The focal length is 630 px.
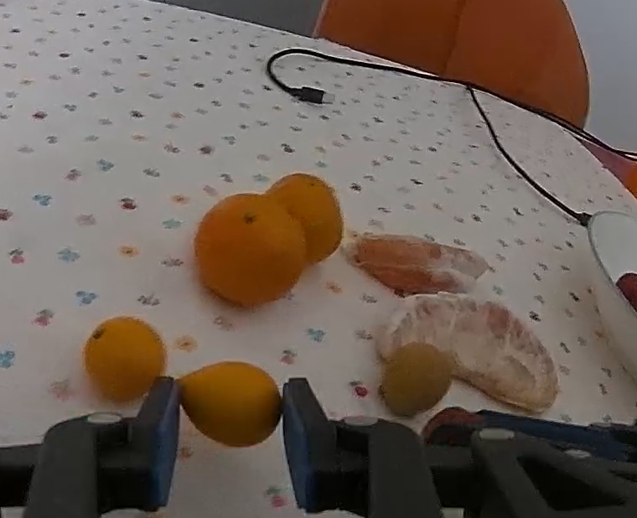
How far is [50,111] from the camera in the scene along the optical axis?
0.962 feet

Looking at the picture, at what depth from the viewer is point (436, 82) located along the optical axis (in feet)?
2.03

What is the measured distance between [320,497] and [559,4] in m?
0.97

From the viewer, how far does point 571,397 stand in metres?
0.28

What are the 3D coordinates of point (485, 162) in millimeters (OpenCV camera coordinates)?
(133, -75, 478)

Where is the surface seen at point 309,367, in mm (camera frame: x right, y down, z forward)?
(-3, 40, 228)

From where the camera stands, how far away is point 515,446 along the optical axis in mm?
100

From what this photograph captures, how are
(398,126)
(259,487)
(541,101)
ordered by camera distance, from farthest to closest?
1. (541,101)
2. (398,126)
3. (259,487)

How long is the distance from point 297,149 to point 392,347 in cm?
16.4

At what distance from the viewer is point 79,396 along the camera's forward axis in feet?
0.58

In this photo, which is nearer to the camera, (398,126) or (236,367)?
(236,367)

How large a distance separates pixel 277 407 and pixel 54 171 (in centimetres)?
17.1

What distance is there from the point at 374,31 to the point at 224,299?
1.992 ft

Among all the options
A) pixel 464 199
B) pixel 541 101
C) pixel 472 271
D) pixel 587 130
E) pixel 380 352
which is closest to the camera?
pixel 380 352

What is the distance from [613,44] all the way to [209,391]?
4.307 feet

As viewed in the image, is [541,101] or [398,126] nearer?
[398,126]

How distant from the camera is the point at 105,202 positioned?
254mm

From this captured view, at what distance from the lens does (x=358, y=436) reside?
0.11 m

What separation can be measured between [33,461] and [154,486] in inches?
0.81

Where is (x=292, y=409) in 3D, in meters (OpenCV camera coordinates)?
(-0.005, 0.031, 0.126)

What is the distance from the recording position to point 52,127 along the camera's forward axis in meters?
0.28

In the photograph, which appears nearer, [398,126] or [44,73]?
[44,73]

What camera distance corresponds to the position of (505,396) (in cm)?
25.3
